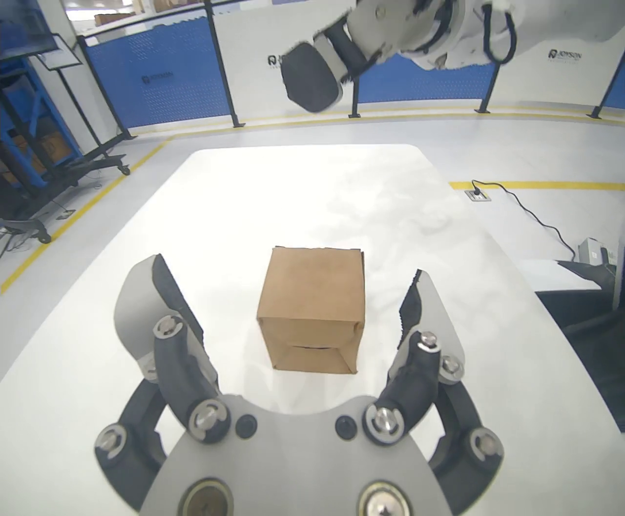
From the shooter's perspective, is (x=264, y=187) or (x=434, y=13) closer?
(x=434, y=13)

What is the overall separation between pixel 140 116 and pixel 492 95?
4.31 meters

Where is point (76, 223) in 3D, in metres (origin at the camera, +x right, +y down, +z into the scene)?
(-1.627, -0.289, 1.624)

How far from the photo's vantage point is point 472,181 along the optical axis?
61.84 inches

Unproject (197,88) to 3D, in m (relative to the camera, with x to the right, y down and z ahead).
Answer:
(-1.177, -2.019, 2.616)

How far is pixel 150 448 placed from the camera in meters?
0.06

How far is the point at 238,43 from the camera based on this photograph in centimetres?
229.6

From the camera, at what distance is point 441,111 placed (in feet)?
8.73

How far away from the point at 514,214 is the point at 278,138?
2.16 m

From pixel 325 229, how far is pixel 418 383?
306 mm

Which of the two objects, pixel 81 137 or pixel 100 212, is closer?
pixel 100 212

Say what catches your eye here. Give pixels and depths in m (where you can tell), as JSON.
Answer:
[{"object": "black cable", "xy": [526, 210]}, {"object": "carton", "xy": [313, 298], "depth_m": 0.169}, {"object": "floor socket", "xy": [480, 196], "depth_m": 1.439}]

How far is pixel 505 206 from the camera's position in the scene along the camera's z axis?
53.02 inches

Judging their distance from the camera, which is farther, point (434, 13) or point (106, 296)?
point (106, 296)

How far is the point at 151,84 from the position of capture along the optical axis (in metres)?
2.58

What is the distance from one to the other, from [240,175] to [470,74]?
3311 mm

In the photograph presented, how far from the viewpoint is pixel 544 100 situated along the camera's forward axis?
2.48 m

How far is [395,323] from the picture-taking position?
24.6 centimetres
